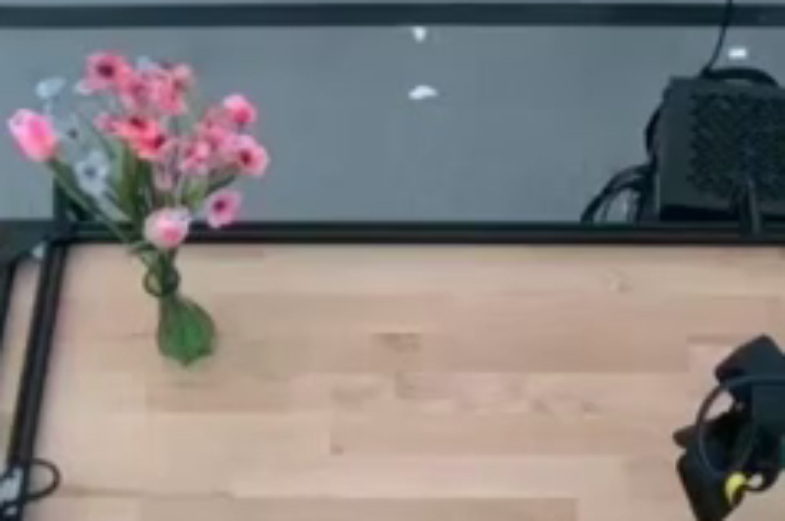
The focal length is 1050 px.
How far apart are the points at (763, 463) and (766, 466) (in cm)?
0.5
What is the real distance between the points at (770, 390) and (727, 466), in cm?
9.2
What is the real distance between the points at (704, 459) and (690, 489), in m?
0.028
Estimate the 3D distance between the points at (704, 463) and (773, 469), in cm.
8.2
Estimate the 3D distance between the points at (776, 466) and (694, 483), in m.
0.078
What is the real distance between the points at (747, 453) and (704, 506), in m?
0.064
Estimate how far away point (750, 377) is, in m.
0.813
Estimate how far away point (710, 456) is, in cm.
82.6
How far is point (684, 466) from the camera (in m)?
0.827
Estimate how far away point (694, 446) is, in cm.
84.0
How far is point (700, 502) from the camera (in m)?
0.833
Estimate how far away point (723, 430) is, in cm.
88.3
